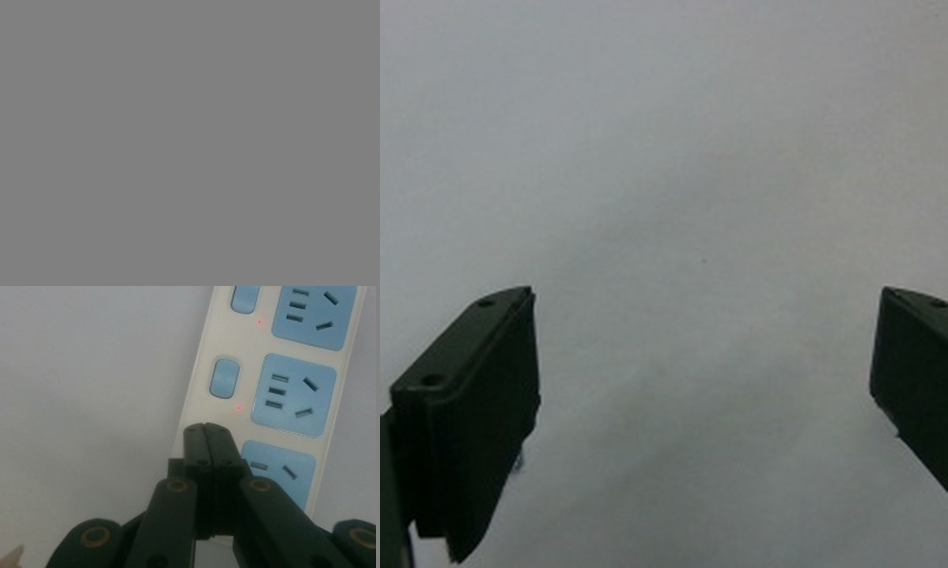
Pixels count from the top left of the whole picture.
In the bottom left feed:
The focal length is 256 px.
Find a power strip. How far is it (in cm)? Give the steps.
Position in the image: (287, 374)
Opposite edges: (194, 367), (338, 401)
Apparent span = √((338 - 194)² + (401 - 367)²) = 148 px
True span ≈ 6.9 cm
Depth = focal length × true span / apparent span = 256 × 6.9 / 148 = 11.9 cm
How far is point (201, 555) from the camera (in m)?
0.148
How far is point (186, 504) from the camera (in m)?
0.064
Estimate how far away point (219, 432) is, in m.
0.096
